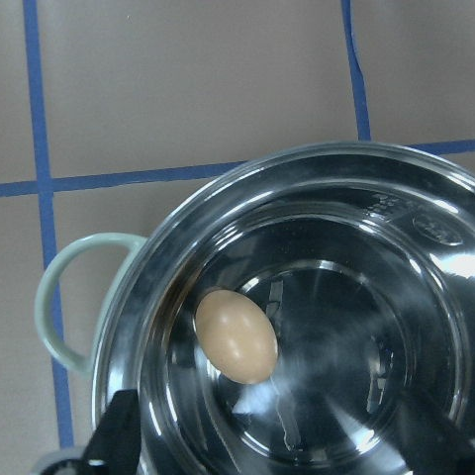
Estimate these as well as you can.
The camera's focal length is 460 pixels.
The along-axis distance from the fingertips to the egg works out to 11.4 cm.
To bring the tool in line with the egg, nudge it left.
